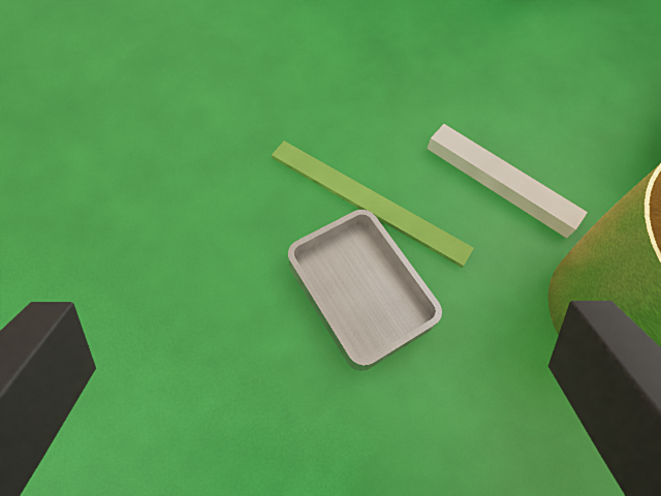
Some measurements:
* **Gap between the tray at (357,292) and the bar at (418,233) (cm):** 0.6
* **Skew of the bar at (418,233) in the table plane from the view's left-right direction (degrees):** 33
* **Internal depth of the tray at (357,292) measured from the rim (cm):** 1.1
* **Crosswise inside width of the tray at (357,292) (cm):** 4.6
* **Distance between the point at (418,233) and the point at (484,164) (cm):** 5.9
